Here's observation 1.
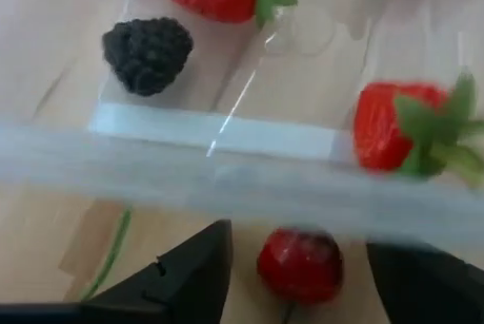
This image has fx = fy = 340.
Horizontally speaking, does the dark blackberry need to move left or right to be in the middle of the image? right
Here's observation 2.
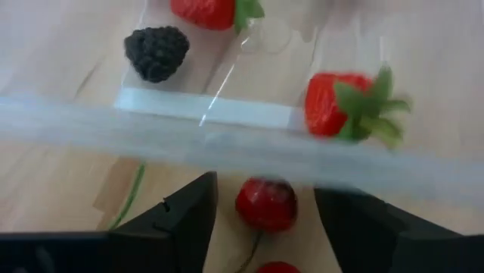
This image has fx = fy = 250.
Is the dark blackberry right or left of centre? left
